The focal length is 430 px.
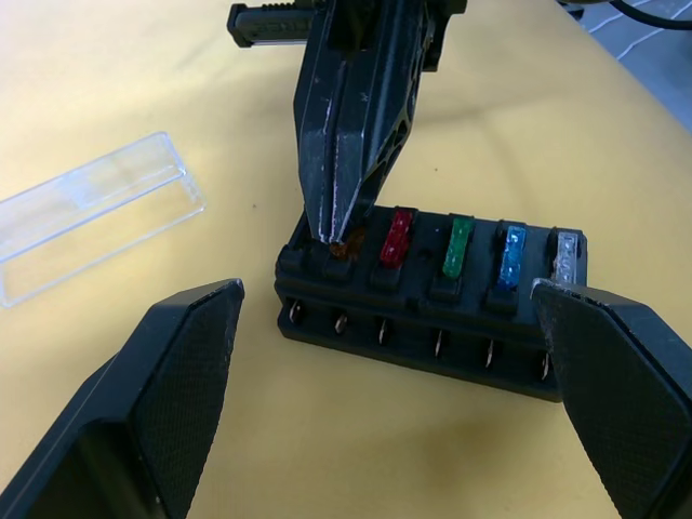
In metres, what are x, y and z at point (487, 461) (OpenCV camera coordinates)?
(0.041, 0.058, 0.122)

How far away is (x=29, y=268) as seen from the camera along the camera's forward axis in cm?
18.3

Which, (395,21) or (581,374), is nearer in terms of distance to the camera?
(581,374)

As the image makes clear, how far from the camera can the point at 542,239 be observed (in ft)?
0.426

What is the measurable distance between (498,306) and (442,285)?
0.016 m

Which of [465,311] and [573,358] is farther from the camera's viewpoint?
[465,311]

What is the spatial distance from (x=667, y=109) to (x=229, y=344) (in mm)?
231

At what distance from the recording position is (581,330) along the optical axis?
81mm

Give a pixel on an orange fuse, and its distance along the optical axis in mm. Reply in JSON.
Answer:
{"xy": [344, 248], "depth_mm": 132}

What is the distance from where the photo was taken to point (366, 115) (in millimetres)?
109

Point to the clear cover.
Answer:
(93,211)

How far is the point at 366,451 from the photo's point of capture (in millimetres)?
128

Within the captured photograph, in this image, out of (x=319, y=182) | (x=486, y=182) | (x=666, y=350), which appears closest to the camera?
(x=666, y=350)

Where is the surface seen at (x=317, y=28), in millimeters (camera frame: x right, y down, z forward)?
(-8, -67, 124)

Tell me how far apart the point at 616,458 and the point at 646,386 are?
0.046 feet

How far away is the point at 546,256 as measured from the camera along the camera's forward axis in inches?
4.98

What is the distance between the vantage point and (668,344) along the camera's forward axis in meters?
0.065

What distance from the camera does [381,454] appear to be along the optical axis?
0.127m
